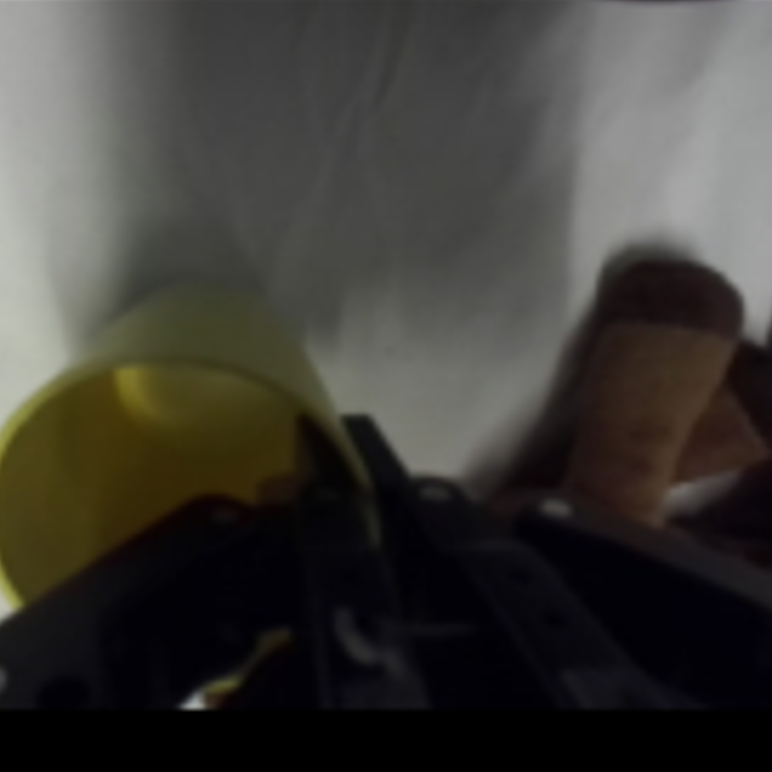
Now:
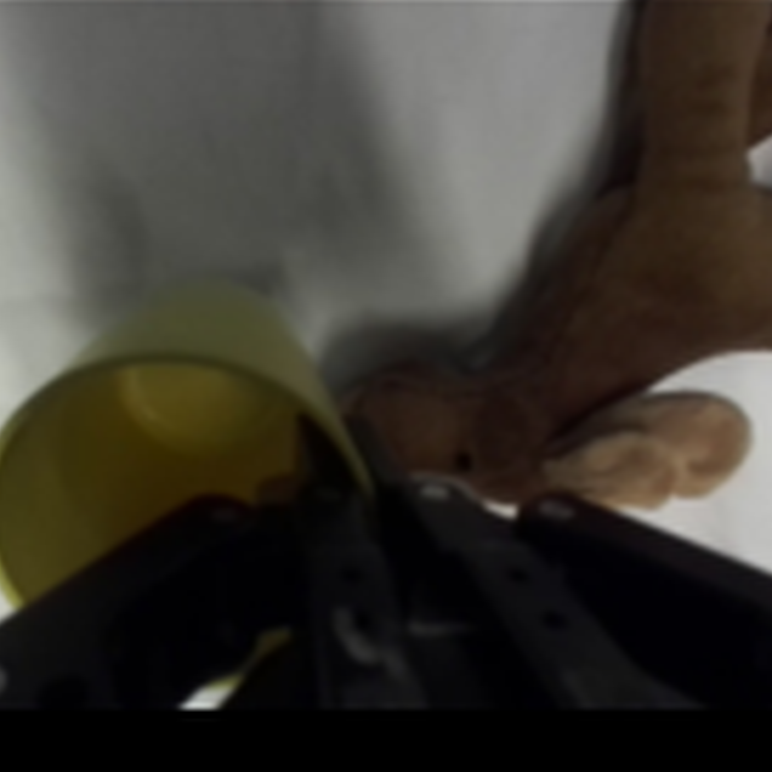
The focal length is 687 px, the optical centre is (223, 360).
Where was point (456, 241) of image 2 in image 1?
hidden
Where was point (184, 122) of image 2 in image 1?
[118, 310]
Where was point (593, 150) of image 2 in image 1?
[525, 434]
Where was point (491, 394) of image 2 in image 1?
hidden
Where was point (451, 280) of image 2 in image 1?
hidden
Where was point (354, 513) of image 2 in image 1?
on the gripper
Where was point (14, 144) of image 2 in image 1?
out of view
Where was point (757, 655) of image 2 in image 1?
on the gripper
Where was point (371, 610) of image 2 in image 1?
on the gripper
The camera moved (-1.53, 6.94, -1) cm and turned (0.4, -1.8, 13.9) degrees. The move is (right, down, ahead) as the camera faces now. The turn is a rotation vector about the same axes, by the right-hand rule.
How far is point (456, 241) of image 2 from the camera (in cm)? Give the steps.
In image 1: hidden, so can't triangulate
Depth by eye ≈ 23.4 cm
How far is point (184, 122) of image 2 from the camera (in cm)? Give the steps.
In image 1: (118, 310)
Lens distortion: small
Corrected for the turn = (118, 310) rotated by (-0.4, 1.8, -13.9) degrees = (132, 339)
Shift in y = 339 − 122 = 217 px
Pixels from centre = 339 − 360 = -21 px
Depth = (focal length × move down − pixels from centre × move ahead) ÷ shift = (687 × 6.94 − (-21) × (-1)) ÷ 217 = (4767.78 − 21) ÷ 217 = 4746.78 ÷ 217 = 21.9 cm
